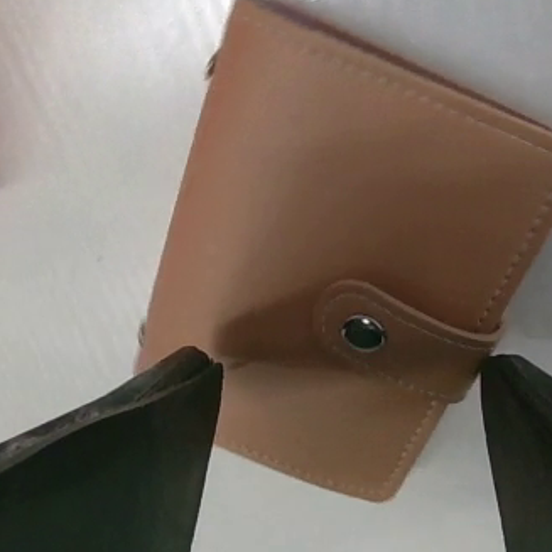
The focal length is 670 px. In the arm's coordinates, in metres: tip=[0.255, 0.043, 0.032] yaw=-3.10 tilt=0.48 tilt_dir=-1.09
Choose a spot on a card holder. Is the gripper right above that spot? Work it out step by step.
Card holder: at (346, 265)
Where the gripper would land: (353, 357)
Offset right in the picture ≈ -0.002 m
Offset up in the picture ≈ 0.022 m
Picture right, in the arm's axes = (cos(yaw), sin(yaw)) = (cos(-3.10), sin(-3.10)) = (-0.999, -0.042)
Picture up, in the arm's axes = (-sin(yaw), cos(yaw)) = (0.042, -0.999)
Move = offset right * picture right + offset up * picture up = -0.002 * (-0.999, -0.042) + 0.022 * (0.042, -0.999) = (0.003, -0.022) m
Target = tip + move = (0.255, 0.043) + (0.003, -0.022) = (0.258, 0.021) m
Distance to move = sqrt(0.003^2 + (-0.022)^2) = 0.022 m
Lined up (within 0.02 m)? 0.022 >= 0.02, so no
